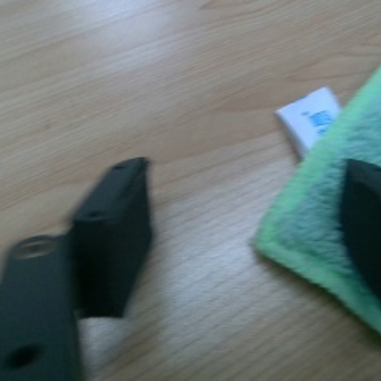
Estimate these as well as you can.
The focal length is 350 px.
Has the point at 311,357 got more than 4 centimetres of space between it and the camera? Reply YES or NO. YES
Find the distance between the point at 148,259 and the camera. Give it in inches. About 4.1 inches
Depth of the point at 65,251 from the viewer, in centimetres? About 6.9 centimetres
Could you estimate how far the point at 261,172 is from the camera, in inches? About 4.5 inches
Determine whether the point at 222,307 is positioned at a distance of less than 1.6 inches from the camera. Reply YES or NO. NO
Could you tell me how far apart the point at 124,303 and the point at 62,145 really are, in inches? About 2.8 inches
